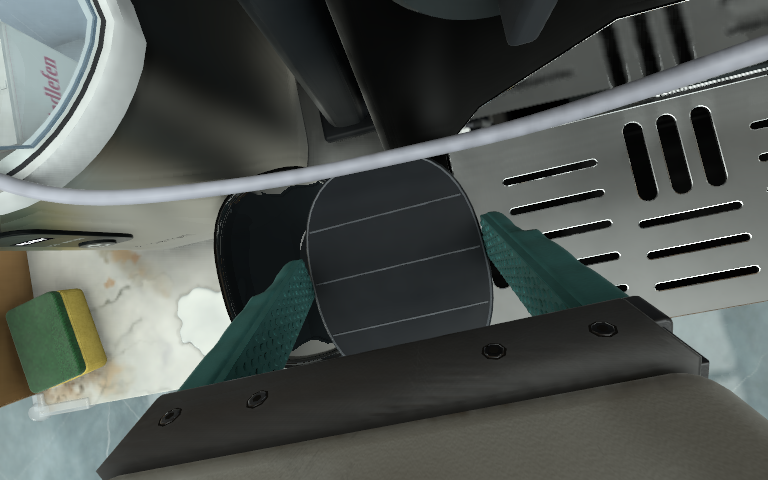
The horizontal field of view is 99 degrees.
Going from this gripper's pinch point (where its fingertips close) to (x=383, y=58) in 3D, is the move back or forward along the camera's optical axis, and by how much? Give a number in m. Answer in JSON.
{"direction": "back", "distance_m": 0.058}

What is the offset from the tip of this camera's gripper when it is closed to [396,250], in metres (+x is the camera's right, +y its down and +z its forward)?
(0.001, -0.003, -0.002)

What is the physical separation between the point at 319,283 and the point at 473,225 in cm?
9.2

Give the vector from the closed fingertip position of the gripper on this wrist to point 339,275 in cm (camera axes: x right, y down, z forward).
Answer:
(-3.1, 1.1, 0.2)

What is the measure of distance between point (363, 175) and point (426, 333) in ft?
0.311

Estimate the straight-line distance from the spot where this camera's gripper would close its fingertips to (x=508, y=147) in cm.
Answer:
14.5

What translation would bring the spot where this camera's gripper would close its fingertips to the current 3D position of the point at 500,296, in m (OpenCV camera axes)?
(0.086, 0.035, 0.073)

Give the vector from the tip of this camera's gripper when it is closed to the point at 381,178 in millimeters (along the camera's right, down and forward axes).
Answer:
(-7, -44, 0)

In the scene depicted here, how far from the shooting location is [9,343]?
0.355 m

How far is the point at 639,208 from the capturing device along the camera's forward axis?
0.248 m

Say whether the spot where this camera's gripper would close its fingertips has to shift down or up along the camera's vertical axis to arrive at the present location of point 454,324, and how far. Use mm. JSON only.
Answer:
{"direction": "down", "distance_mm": 37}

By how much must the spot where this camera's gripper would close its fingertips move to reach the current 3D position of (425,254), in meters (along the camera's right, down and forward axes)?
(0.017, -0.001, -0.004)

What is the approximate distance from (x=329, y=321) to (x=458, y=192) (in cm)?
10.2

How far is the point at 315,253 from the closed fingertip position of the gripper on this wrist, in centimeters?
4.5

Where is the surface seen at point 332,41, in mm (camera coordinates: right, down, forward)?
(-32, -123, 203)

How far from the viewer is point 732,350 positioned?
3.462 feet

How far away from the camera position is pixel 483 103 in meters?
0.191

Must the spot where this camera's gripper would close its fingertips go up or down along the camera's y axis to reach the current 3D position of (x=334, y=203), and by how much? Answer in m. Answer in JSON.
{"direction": "up", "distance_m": 0.030}

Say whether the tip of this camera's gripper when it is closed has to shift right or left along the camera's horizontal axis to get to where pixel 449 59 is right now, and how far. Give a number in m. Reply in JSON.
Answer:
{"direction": "right", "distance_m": 0.022}

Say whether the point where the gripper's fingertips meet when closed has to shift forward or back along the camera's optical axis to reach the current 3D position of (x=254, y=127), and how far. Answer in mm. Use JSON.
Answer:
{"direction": "forward", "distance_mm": 48}
